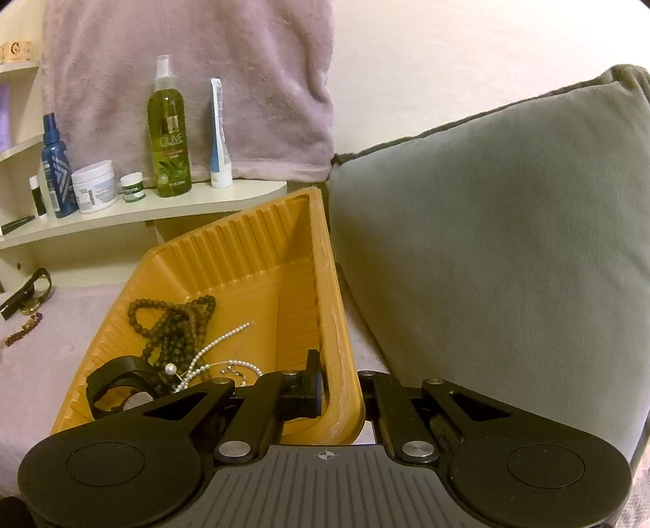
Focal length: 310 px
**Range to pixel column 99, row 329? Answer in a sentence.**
I'd say 20.0 cm.

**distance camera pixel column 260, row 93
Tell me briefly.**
Maybe 33.3 cm.

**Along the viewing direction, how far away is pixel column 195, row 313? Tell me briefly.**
Maybe 27.3 cm.

